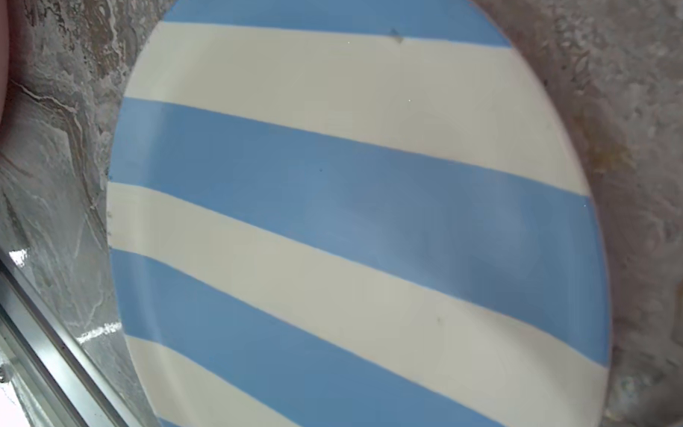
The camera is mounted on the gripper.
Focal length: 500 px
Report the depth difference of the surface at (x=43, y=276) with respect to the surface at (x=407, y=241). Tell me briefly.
About 14.5 cm.
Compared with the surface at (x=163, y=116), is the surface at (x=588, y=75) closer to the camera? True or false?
true
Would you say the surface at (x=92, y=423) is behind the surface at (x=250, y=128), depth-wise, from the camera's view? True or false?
true
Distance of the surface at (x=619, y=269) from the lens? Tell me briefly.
Close to 12.2 cm.
